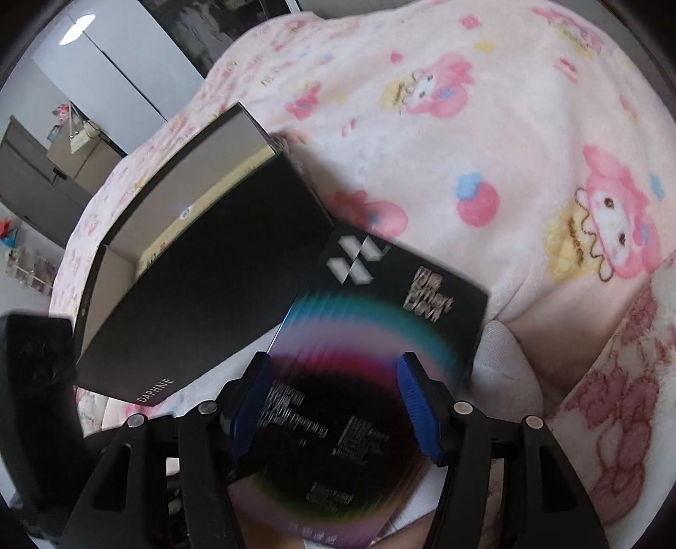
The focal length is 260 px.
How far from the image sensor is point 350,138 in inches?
8.67

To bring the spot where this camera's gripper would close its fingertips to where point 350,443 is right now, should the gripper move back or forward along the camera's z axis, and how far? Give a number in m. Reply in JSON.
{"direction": "back", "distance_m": 0.022}

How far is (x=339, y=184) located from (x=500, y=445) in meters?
0.20

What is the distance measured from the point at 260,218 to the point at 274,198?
0.045 feet

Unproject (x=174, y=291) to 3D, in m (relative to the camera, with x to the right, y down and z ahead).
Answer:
(-0.099, 0.002, 0.140)

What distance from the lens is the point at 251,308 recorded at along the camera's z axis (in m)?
0.18

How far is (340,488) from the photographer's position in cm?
10.0

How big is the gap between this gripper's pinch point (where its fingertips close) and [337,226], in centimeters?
7.1

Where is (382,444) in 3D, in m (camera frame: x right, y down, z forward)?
(0.023, 0.075, 0.107)

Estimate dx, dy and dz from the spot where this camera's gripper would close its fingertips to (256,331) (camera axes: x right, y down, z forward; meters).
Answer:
(-0.065, -0.001, 0.073)

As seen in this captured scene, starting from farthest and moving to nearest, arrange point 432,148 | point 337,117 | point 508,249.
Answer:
1. point 337,117
2. point 432,148
3. point 508,249

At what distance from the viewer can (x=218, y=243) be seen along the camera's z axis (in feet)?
0.43

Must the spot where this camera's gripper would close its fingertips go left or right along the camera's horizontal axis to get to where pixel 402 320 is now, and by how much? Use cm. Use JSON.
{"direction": "right", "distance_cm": 3.2}

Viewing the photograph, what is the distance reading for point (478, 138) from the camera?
0.13 m

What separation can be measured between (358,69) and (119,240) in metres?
0.40

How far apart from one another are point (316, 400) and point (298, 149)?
26.4 cm

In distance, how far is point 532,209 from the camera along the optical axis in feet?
0.35

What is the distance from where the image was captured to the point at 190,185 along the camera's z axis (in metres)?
0.29

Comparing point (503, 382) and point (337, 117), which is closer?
point (503, 382)

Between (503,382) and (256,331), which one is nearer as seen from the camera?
(503,382)

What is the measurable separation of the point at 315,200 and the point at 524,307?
0.13 metres

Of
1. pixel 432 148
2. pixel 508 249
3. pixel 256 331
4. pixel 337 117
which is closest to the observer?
pixel 508 249

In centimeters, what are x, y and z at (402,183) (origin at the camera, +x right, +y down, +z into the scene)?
(4.6, -7.2, 16.6)

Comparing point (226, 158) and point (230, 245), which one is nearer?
point (230, 245)

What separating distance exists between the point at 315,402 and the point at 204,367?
146 millimetres

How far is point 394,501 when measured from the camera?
0.322ft

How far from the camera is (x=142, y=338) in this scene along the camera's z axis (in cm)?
15.3
